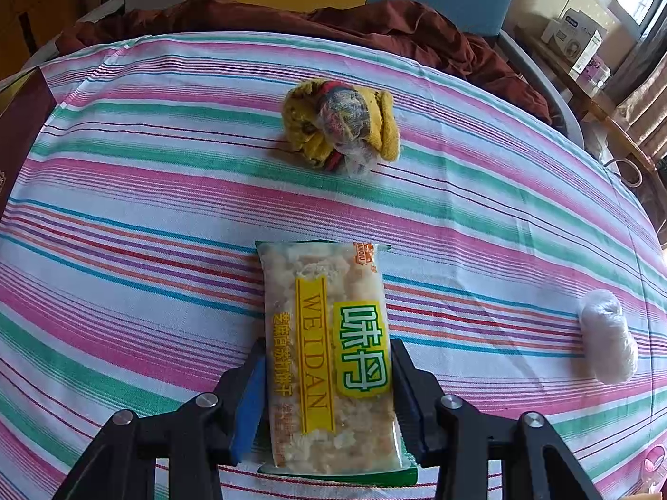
Question: If this photo were turned upside down, which would then appear lower in it: the balled yellow patterned sock at (x=342, y=126) or the WEIDAN snack packet at (x=330, y=297)?
Answer: the balled yellow patterned sock

Question: Scanning upward from the bottom edge of the image, which of the balled yellow patterned sock at (x=342, y=126) or the WEIDAN snack packet at (x=330, y=297) do you hit last?
Answer: the balled yellow patterned sock

